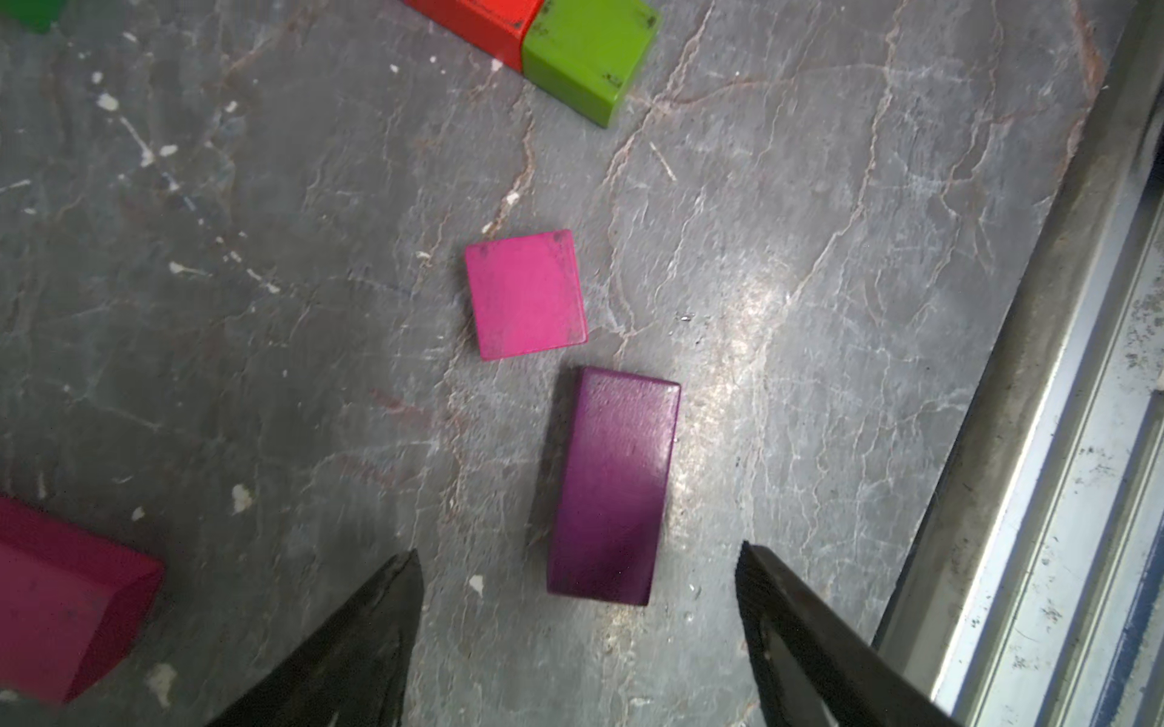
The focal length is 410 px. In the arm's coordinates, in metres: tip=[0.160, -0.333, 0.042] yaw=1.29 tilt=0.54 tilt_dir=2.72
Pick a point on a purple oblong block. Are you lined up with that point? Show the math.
Purple oblong block: pixel (612, 484)
Going straight down, the gripper lands at: (575, 547)
Gap right in the image ≈ 0.011 m
Gap up in the image ≈ 0.016 m
Image right, in the arm's axes = (cos(yaw), sin(yaw)) = (cos(1.29), sin(1.29)) = (0.277, 0.961)
Image up, in the arm's axes = (-sin(yaw), cos(yaw)) = (-0.961, 0.277)
Move = gap right × image right + gap up × image up = 0.011 × (0.277, 0.961) + 0.016 × (-0.961, 0.277) = (-0.012, 0.015) m
Goal = tip + move = (0.160, -0.333) + (-0.012, 0.015) = (0.148, -0.318) m
Length of the move = √((-0.012)² + 0.015²) = 0.019 m
Lined up (within 0.02 m)? 0.019 < 0.02, so yes
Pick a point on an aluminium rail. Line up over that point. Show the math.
Aluminium rail: pixel (1039, 503)
Going straight down, the gripper lands at: (575, 547)
Gap right in the image ≈ 0.162 m
Gap up in the image ≈ 0.001 m
Image right, in the arm's axes = (cos(yaw), sin(yaw)) = (cos(1.29), sin(1.29)) = (0.277, 0.961)
Image up, in the arm's axes = (-sin(yaw), cos(yaw)) = (-0.961, 0.277)
Move = gap right × image right + gap up × image up = 0.162 × (0.277, 0.961) + 0.001 × (-0.961, 0.277) = (0.044, 0.156) m
Goal = tip + move = (0.160, -0.333) + (0.044, 0.156) = (0.204, -0.177) m
Length of the move = √(0.044² + 0.156²) = 0.162 m
Lined up before the move (within 0.02 m)? 0.162 ≥ 0.02, so no
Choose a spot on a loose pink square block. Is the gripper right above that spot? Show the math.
Loose pink square block: pixel (525, 293)
Going straight down, the gripper lands at: (575, 547)
Gap right in the image ≈ -0.013 m
Gap up in the image ≈ 0.065 m
Image right, in the arm's axes = (cos(yaw), sin(yaw)) = (cos(1.29), sin(1.29)) = (0.277, 0.961)
Image up, in the arm's axes = (-sin(yaw), cos(yaw)) = (-0.961, 0.277)
Move = gap right × image right + gap up × image up = -0.013 × (0.277, 0.961) + 0.065 × (-0.961, 0.277) = (-0.066, 0.006) m
Goal = tip + move = (0.160, -0.333) + (-0.066, 0.006) = (0.094, -0.327) m
Length of the move = √((-0.066)² + 0.006²) = 0.066 m
Lined up (within 0.02 m)? 0.066 ≥ 0.02, so no
